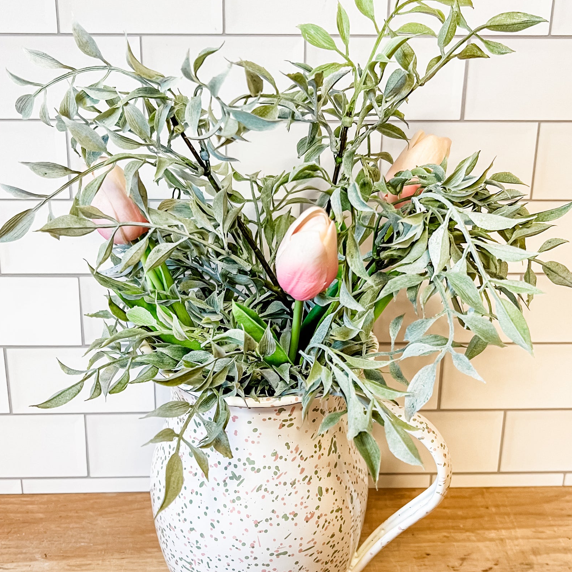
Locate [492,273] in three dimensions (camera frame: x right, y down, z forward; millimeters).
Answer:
(173, -10, 531)

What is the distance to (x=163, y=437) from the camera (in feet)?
1.45

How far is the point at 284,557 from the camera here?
515 mm

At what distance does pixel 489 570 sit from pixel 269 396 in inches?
14.8

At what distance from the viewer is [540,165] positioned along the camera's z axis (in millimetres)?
715

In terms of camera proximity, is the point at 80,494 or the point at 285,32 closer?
the point at 285,32

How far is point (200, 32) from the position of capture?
65 centimetres

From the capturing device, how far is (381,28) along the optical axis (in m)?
0.65

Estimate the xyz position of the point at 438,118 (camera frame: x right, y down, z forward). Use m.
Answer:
(0.17, -0.18, 0.70)

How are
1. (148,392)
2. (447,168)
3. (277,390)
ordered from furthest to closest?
(148,392), (447,168), (277,390)

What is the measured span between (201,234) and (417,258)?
0.55 ft

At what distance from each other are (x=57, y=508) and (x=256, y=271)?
462 millimetres

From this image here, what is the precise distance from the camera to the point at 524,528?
751 millimetres

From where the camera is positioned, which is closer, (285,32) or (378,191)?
(378,191)

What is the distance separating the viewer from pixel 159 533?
1.84 ft

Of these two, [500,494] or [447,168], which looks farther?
[500,494]

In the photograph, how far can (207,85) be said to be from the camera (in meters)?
0.37

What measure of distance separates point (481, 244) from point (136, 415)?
459 millimetres

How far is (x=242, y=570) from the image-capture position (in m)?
0.52

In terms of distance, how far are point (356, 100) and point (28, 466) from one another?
600mm

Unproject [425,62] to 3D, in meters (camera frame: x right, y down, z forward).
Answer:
(0.15, -0.24, 0.68)

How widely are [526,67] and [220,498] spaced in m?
0.54

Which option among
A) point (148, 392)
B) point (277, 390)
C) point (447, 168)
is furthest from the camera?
point (148, 392)
